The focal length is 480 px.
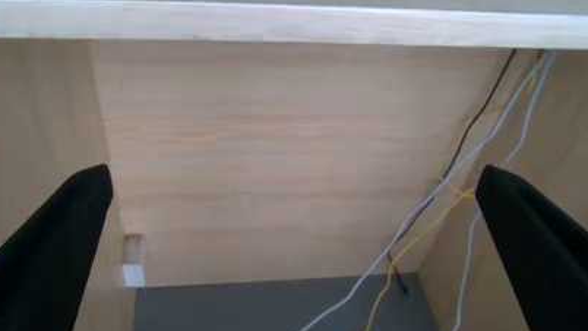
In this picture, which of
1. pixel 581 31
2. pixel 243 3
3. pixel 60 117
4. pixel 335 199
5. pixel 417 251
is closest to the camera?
pixel 243 3

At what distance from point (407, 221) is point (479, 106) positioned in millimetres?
316

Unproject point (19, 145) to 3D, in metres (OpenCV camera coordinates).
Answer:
(-0.247, -0.018, 0.422)

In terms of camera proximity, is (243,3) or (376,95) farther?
(376,95)

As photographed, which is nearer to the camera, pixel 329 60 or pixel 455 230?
pixel 329 60

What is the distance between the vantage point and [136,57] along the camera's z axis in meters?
0.712

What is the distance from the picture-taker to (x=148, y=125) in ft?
2.616

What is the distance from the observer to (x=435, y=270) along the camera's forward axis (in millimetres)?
1159

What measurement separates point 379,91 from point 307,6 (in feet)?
2.068

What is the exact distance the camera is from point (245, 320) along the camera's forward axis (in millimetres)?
1090

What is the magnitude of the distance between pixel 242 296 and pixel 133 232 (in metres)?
0.313

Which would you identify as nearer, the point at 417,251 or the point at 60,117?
the point at 60,117

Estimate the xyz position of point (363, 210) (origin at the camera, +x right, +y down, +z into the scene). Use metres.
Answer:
(0.144, 0.100, 1.054)

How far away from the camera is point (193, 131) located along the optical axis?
824 mm

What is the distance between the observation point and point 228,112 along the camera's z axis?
2.669 feet

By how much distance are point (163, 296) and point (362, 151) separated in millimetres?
567

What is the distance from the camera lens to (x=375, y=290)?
1.187 meters

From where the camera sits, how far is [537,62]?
0.828m

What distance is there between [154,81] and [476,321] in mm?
796

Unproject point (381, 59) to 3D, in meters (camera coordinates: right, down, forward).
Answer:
(0.136, -0.167, 0.805)

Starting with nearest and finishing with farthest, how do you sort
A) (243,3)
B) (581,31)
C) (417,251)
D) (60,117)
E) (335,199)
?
(243,3) < (581,31) < (60,117) < (335,199) < (417,251)

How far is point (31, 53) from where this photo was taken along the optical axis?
0.466m

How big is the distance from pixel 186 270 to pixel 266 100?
486mm
